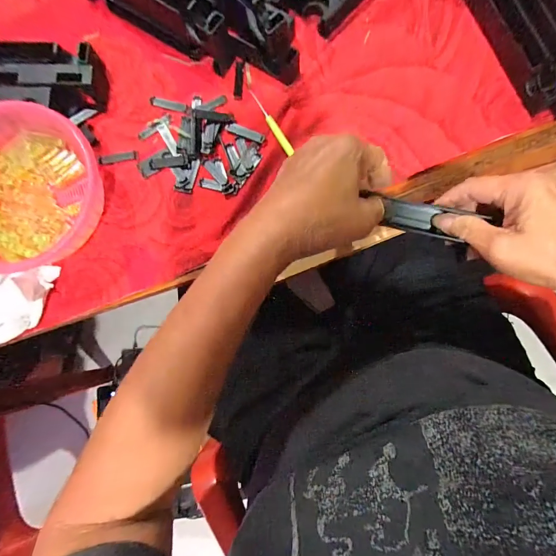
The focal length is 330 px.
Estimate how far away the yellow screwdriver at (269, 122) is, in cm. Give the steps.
Edge pixels: (250, 88), (292, 155)
Physical size across the line of sight ≈ 9.0 cm
Size in the image = √((292 − 250)² + (155 − 88)²) = 79 px
Distance from the camera = focal length × physical size / size in the image = 330 × 9.0 / 79 = 37.6 cm
